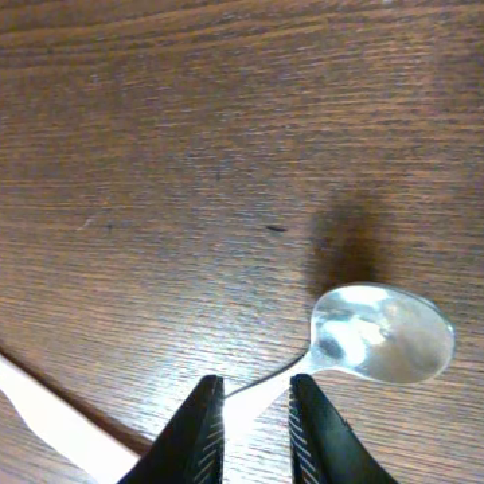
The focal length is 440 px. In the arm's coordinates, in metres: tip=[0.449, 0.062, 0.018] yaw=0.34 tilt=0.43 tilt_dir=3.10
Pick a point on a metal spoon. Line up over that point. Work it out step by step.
Metal spoon: at (383, 334)
Spot straight below the gripper: (290, 348)
Offset right in the picture ≈ 0.025 m
Offset up in the picture ≈ 0.013 m
Picture right, in the arm's axes = (cos(yaw), sin(yaw)) = (cos(0.34), sin(0.34)) = (0.943, 0.333)
Picture up, in the arm's axes = (-sin(yaw), cos(yaw)) = (-0.333, 0.943)
Move = offset right × picture right + offset up × picture up = 0.025 × (0.943, 0.333) + 0.013 × (-0.333, 0.943) = (0.019, 0.021) m
Target = tip + move = (0.449, 0.062) + (0.019, 0.021) = (0.468, 0.083) m
Length of the move = √(0.019² + 0.021²) = 0.028 m
Lined up before the move (within 0.02 m)? 0.028 ≥ 0.02, so no
